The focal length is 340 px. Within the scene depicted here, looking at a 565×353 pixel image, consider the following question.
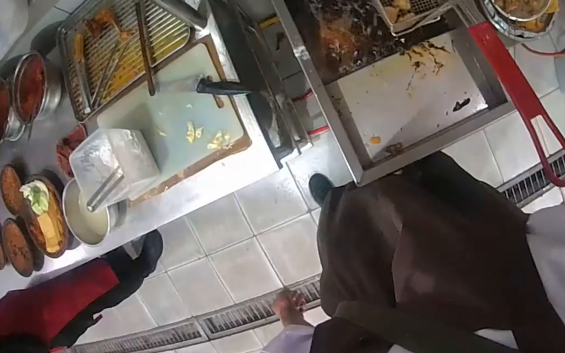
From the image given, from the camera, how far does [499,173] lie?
1351 mm

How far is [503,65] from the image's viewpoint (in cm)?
32.8

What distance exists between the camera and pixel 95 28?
0.729 m

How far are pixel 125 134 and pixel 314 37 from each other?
0.497 meters

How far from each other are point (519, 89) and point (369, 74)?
0.438 m

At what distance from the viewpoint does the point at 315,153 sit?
5.180 feet

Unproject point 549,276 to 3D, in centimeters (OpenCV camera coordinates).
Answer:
(16.9, 7.4, 16.6)

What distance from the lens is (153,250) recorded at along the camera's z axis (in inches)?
71.67

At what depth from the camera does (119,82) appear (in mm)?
758

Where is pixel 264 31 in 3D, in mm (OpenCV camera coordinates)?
(-98, -631, 1411)

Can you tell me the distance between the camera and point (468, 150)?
4.543 ft

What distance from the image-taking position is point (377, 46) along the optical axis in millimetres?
734

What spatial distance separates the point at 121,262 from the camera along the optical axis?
71.56 inches

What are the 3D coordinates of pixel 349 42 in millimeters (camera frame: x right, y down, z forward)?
(152, -318, 754)
